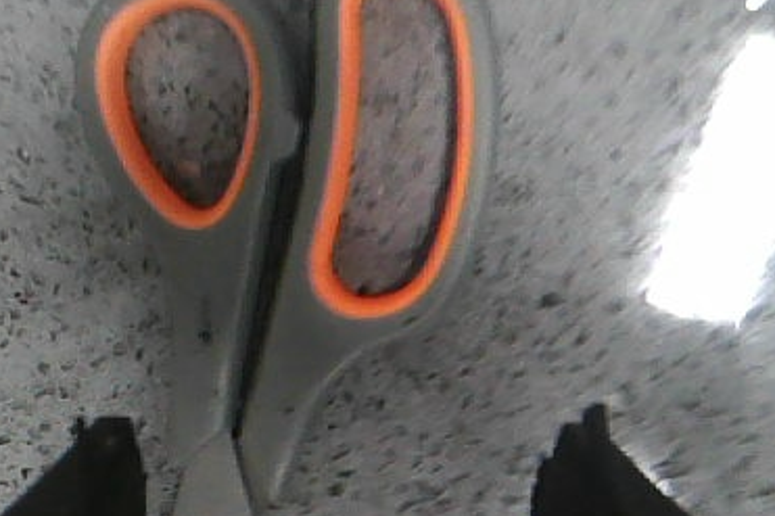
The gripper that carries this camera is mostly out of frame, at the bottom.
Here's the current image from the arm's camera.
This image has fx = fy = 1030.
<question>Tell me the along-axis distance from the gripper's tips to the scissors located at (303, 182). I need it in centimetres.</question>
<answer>7.8 cm.</answer>
